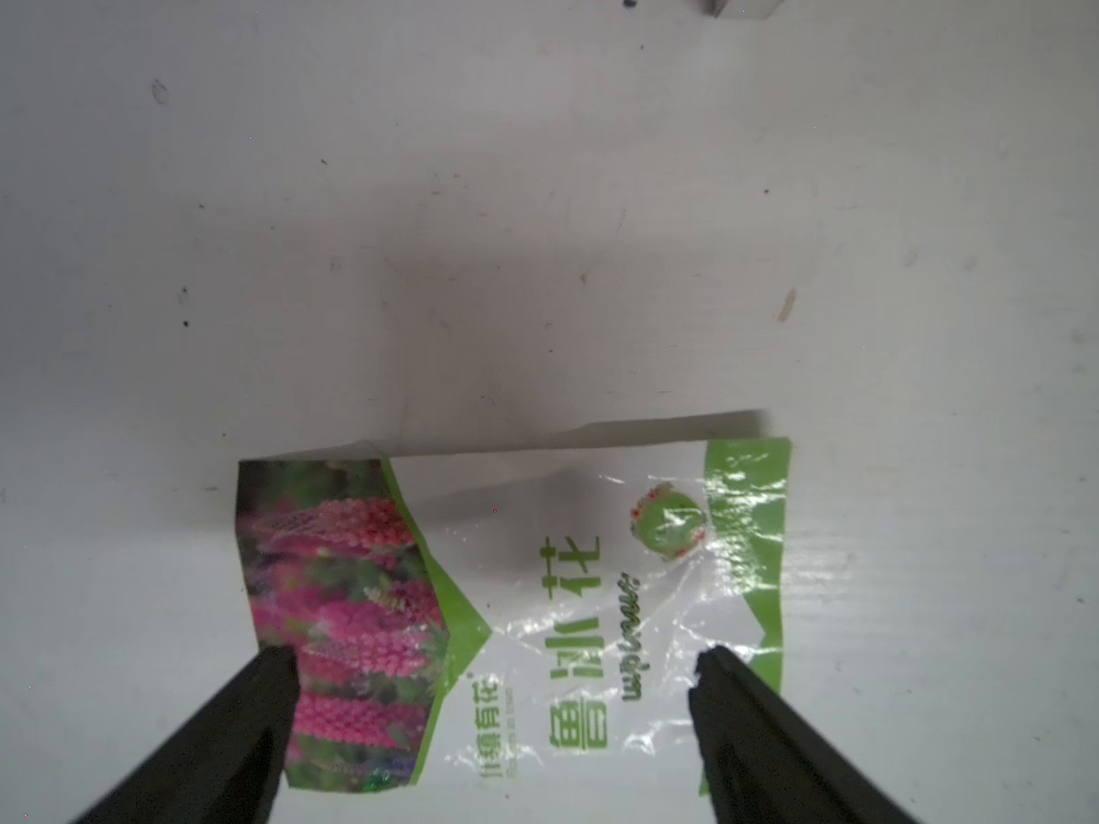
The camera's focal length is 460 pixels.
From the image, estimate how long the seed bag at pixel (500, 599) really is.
148 mm
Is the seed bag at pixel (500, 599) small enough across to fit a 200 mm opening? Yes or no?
yes
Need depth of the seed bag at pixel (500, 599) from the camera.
131 mm
